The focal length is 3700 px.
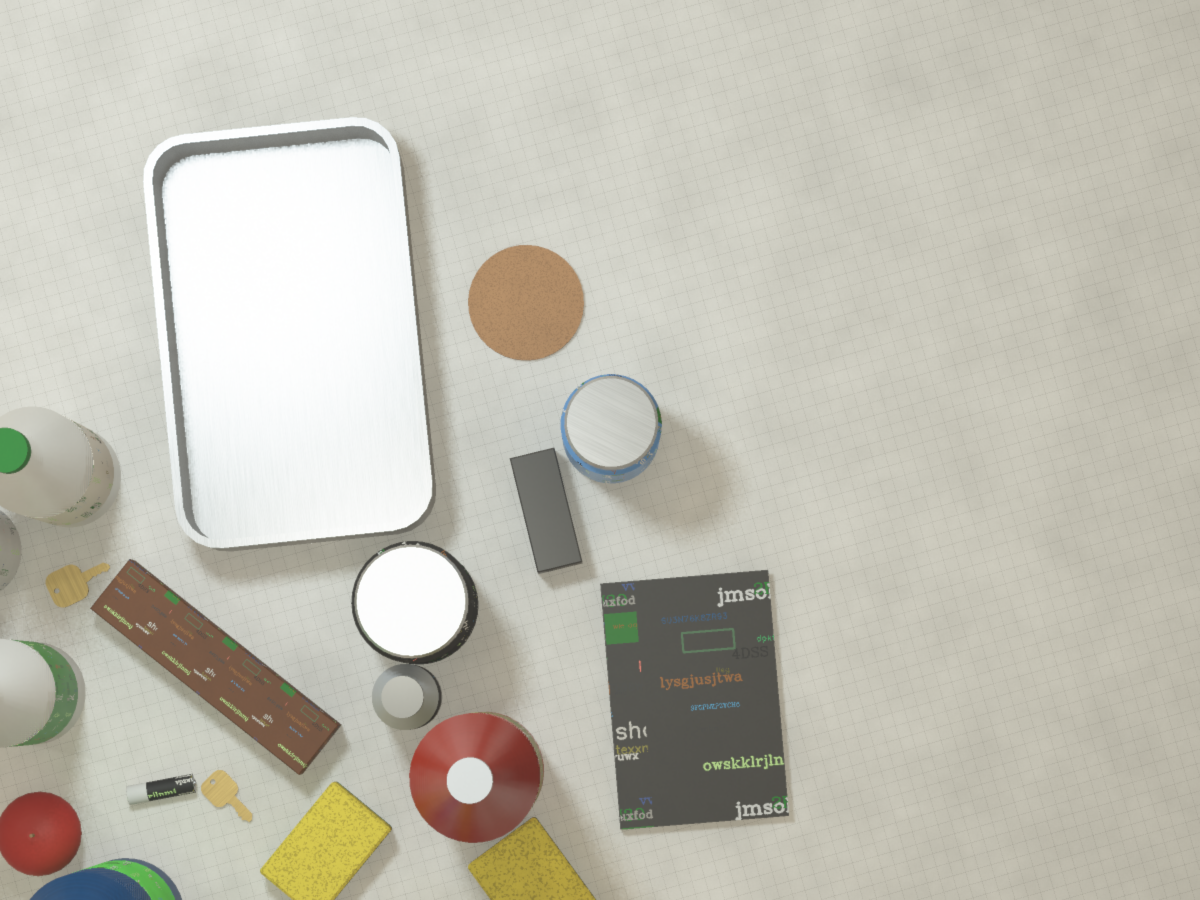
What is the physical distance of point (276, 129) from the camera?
8.890 feet

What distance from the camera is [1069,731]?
2746 millimetres

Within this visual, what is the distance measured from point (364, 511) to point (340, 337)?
13.1 centimetres

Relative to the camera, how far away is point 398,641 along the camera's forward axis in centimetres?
262.5

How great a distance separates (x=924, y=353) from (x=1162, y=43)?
295mm

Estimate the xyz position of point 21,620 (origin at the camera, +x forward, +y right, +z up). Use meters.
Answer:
(2.753, -0.431, -0.127)

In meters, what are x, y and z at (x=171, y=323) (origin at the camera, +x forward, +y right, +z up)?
(2.741, -0.318, 0.094)

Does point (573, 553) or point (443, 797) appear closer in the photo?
point (443, 797)

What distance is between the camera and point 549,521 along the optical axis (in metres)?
2.725

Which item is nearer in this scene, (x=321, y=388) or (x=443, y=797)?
(x=443, y=797)

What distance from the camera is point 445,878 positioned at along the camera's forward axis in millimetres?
2740

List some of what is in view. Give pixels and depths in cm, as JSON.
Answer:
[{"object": "bin", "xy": [289, 334], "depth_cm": 276.3}, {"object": "coaster", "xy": [525, 302], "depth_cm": 276.4}]

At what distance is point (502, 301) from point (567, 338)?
5.6cm

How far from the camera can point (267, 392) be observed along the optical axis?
2.761m

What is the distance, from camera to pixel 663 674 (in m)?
2.740

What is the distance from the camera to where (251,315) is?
108.83 inches

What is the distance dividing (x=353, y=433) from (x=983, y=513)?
1.553ft
